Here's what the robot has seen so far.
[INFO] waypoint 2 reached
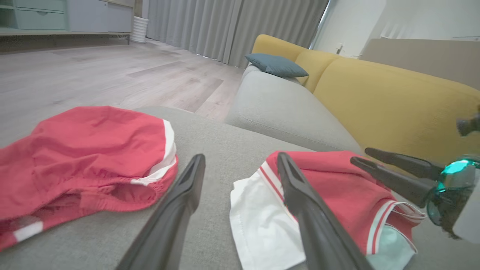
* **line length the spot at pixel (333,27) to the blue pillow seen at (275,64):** 157.0 centimetres
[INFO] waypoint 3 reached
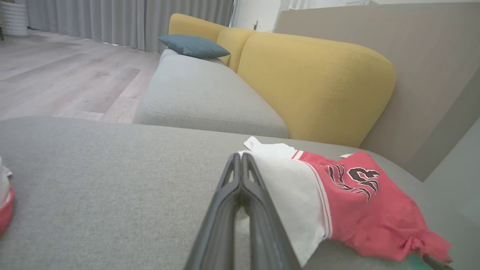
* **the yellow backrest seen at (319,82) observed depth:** 66.2 centimetres
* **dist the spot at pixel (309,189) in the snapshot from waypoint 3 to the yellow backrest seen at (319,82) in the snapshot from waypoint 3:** 62.1 centimetres
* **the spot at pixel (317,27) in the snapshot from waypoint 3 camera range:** 114.9 centimetres
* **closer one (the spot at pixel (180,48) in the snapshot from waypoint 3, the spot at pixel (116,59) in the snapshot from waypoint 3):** the spot at pixel (180,48) in the snapshot from waypoint 3
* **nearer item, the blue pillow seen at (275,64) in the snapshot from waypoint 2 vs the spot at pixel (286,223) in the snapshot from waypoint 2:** the spot at pixel (286,223) in the snapshot from waypoint 2
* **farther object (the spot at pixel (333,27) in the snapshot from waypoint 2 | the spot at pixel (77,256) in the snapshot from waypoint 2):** the spot at pixel (333,27) in the snapshot from waypoint 2
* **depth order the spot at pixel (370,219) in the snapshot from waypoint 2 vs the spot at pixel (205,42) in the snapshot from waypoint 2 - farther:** the spot at pixel (205,42) in the snapshot from waypoint 2
